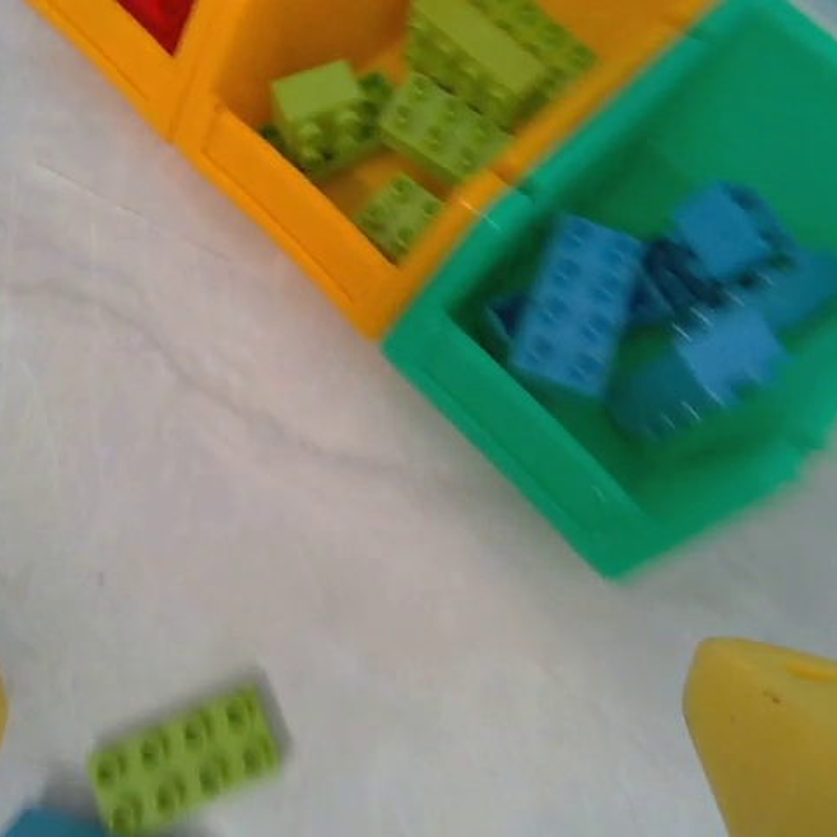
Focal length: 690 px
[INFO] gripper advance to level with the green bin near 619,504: 12 centimeters.
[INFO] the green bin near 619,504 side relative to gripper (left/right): Right.
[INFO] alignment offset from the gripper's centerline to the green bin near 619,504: Right: 9 centimeters; down: 5 centimeters.
